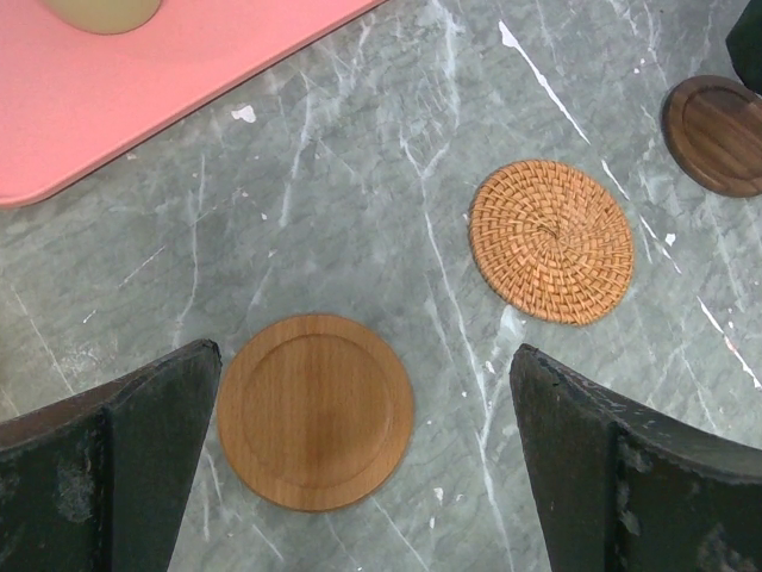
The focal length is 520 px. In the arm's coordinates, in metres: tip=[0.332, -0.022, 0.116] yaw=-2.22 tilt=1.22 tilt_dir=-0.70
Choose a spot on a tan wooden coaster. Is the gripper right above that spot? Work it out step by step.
Tan wooden coaster: pixel (314, 411)
Spot straight below the gripper: (338, 393)
Error right in the picture ≈ -0.011 m
Error up in the picture ≈ -0.008 m
Picture right, in the arm's axes = (cos(yaw), sin(yaw)) = (cos(-2.22), sin(-2.22)) = (-0.605, -0.797)
Picture up, in the arm's axes = (-sin(yaw), cos(yaw)) = (0.797, -0.605)
Move = error right · picture right + error up · picture up = -0.011 · (-0.605, -0.797) + (-0.008) · (0.797, -0.605) = (0.000, 0.014) m
Target = tip + move = (0.332, -0.022) + (0.000, 0.014) = (0.332, -0.008) m
Length of the move = √(0.000² + 0.014²) = 0.014 m
Lined up (within 0.02 m)? 0.014 < 0.02, so yes
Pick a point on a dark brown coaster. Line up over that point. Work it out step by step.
Dark brown coaster: pixel (725, 135)
Spot straight below the gripper: (338, 393)
Error right in the picture ≈ 0.246 m
Error up in the picture ≈ 0.175 m
Picture right, in the arm's axes = (cos(yaw), sin(yaw)) = (cos(-2.22), sin(-2.22)) = (-0.605, -0.797)
Picture up, in the arm's axes = (-sin(yaw), cos(yaw)) = (0.797, -0.605)
Move = error right · picture right + error up · picture up = 0.246 · (-0.605, -0.797) + 0.175 · (0.797, -0.605) = (-0.009, -0.302) m
Target = tip + move = (0.332, -0.022) + (-0.009, -0.302) = (0.323, -0.324) m
Length of the move = √((-0.009)² + (-0.302)²) = 0.302 m
Lined up to begin with (within 0.02 m)? 0.302 ≥ 0.02, so no
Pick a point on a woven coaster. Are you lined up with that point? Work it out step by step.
Woven coaster: pixel (553, 242)
Spot straight below the gripper: (338, 393)
Error right in the picture ≈ 0.116 m
Error up in the picture ≈ 0.088 m
Picture right, in the arm's axes = (cos(yaw), sin(yaw)) = (cos(-2.22), sin(-2.22)) = (-0.605, -0.797)
Picture up, in the arm's axes = (-sin(yaw), cos(yaw)) = (0.797, -0.605)
Move = error right · picture right + error up · picture up = 0.116 · (-0.605, -0.797) + 0.088 · (0.797, -0.605) = (0.000, -0.146) m
Target = tip + move = (0.332, -0.022) + (0.000, -0.146) = (0.332, -0.168) m
Length of the move = √(0.000² + (-0.146)²) = 0.146 m
Lined up (within 0.02 m)? 0.146 ≥ 0.02, so no
